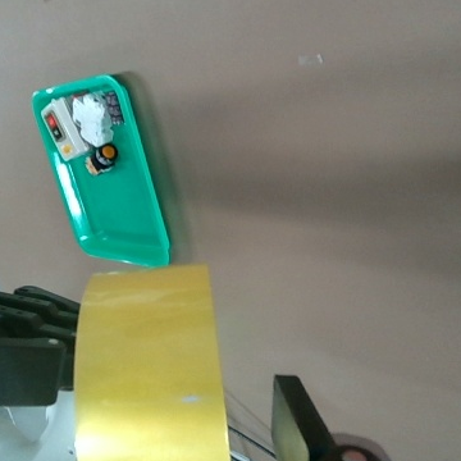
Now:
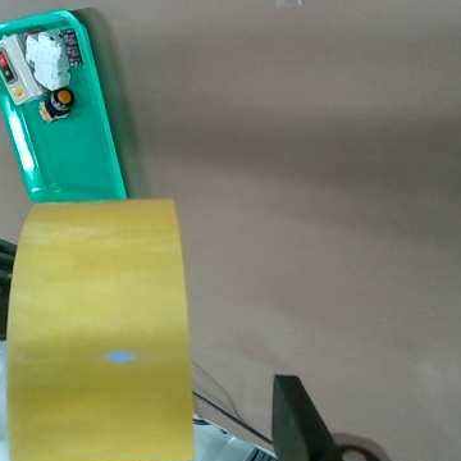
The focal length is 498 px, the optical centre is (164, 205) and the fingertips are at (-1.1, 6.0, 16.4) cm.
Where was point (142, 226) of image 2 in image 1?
[182, 291]
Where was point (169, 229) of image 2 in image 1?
[204, 294]
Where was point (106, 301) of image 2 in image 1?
[154, 359]
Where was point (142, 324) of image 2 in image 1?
[184, 378]
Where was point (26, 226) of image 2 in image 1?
[86, 294]
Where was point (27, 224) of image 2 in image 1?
[87, 293]
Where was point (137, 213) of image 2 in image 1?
[177, 279]
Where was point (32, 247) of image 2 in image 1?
[92, 313]
